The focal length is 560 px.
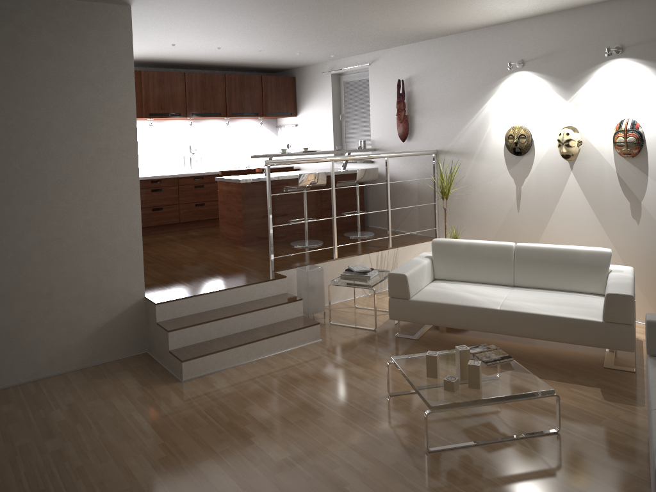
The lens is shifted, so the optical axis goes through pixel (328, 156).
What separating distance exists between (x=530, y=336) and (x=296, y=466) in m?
2.01

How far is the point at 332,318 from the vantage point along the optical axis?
5262mm

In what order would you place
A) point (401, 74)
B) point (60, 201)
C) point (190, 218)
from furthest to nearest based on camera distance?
point (190, 218), point (401, 74), point (60, 201)

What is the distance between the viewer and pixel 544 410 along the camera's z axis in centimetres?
339

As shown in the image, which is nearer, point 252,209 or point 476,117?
point 476,117

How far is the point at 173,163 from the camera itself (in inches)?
332

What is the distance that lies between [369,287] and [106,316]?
2.16m

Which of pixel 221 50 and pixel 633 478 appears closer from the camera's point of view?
pixel 633 478

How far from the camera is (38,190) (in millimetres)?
4105

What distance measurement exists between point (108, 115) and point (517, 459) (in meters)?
3.61

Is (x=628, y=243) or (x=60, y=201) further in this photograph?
(x=628, y=243)

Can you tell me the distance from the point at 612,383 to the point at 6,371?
4.18 metres

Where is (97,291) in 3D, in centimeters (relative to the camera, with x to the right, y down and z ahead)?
(-179, 105, 435)

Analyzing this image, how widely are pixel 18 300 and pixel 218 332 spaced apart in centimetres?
146

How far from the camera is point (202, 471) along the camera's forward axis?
2.90 m

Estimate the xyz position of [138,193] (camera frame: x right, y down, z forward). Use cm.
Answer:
(-153, 30, 454)

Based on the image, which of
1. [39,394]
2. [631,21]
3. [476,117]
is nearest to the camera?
[39,394]

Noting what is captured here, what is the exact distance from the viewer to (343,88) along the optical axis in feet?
26.9

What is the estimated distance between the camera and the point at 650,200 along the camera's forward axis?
186 inches

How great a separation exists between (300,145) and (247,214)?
8.47ft

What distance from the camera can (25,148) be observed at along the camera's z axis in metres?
4.05

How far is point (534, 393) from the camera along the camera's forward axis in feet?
10.2

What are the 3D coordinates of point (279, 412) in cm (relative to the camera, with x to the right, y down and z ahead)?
(-30, 159, 348)
